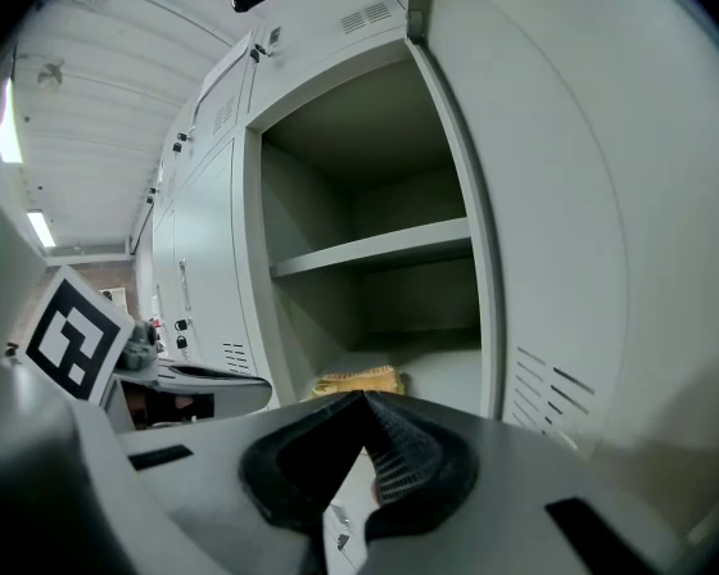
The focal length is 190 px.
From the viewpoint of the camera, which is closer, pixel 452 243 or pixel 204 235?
pixel 452 243

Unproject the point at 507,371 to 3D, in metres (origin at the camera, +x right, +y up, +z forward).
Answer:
(0.111, -0.063, 0.116)

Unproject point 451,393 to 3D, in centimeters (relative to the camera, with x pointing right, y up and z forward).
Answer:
(12.3, -14.3, 22.6)

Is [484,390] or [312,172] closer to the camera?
[484,390]

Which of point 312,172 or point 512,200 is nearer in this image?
point 512,200

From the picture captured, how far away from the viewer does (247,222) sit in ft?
0.731

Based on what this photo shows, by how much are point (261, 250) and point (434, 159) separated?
17.58 inches

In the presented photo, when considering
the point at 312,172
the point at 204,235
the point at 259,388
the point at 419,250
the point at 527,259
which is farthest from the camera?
the point at 312,172

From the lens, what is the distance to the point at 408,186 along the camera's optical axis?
49.9 cm

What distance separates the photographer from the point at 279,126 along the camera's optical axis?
238 mm

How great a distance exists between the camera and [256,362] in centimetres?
23.6

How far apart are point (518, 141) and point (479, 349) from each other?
0.356m

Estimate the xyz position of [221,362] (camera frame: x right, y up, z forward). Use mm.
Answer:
(-239, -128, 284)

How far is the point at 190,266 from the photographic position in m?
0.305

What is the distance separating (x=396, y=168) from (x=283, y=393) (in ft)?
1.744

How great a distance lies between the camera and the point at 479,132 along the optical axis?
102mm

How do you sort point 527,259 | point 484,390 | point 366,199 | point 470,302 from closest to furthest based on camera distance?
point 527,259
point 484,390
point 470,302
point 366,199

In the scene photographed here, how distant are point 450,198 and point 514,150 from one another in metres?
0.445

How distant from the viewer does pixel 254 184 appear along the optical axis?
0.753 feet

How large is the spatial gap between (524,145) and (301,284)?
1.048 ft

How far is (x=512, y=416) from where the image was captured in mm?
105

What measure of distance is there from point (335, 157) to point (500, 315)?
16.30 inches

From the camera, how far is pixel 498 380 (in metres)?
0.123
